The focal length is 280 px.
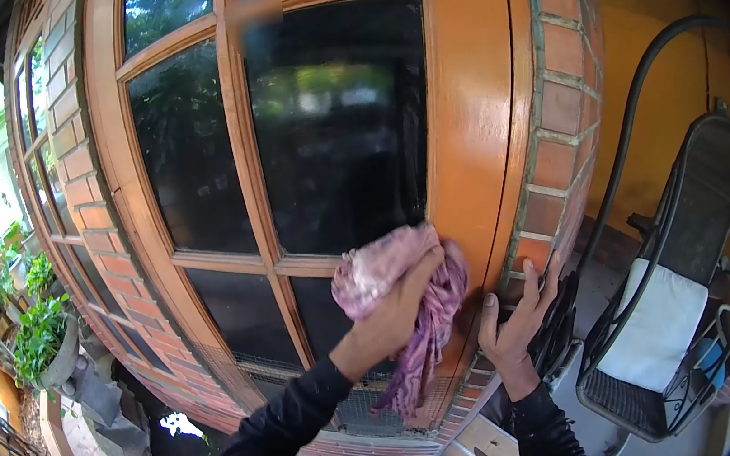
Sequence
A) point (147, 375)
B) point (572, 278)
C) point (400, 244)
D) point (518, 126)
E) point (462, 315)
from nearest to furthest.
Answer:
point (518, 126)
point (400, 244)
point (462, 315)
point (572, 278)
point (147, 375)

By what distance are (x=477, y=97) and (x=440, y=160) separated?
0.253 ft

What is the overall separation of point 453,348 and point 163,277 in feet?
1.843

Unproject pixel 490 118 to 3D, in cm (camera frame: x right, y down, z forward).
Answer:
(12.5, -10.9, 24.2)

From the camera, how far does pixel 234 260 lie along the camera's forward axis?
0.397 metres

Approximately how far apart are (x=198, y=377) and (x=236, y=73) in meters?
0.813

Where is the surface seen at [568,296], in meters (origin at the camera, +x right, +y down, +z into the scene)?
(0.675, 0.224, 0.722)

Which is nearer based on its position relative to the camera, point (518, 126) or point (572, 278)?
point (518, 126)

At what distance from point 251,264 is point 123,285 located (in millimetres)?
410

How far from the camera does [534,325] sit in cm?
30.0

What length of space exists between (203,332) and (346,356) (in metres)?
0.402

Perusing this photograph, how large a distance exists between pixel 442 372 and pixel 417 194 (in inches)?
14.30

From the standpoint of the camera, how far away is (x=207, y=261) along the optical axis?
0.403 m

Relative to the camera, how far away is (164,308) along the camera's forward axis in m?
0.480

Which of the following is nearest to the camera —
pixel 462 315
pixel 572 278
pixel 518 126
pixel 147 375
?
pixel 518 126

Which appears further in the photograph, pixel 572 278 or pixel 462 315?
pixel 572 278

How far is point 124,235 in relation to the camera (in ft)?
1.259

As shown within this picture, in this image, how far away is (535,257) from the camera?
0.292m

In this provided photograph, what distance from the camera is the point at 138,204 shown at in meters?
0.355

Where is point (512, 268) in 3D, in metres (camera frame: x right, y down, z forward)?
(0.186, 0.050, 0.315)

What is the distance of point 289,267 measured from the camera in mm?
373

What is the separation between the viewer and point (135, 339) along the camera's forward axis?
70.8 centimetres

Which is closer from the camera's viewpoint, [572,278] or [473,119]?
[473,119]
